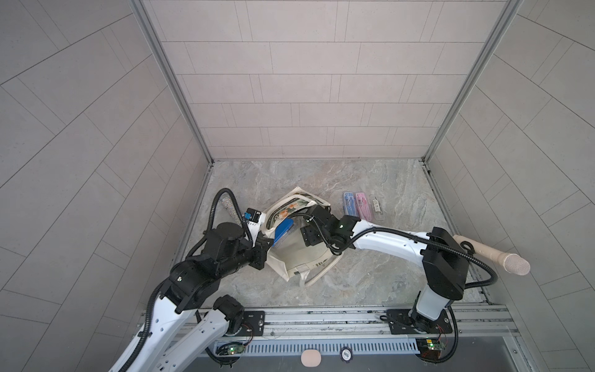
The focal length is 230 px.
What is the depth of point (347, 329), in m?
0.72
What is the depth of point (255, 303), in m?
0.77
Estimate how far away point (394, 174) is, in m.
1.14
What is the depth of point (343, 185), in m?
1.11
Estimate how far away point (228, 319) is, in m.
0.61
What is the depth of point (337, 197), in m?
1.06
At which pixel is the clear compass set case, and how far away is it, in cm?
(377, 206), 100.9 cm
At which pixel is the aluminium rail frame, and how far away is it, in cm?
(231, 325), 63.4 cm
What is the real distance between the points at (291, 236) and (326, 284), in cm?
21.6
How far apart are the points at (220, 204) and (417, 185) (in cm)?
92.1
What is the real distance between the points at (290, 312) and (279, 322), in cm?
4.3
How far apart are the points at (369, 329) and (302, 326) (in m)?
0.21
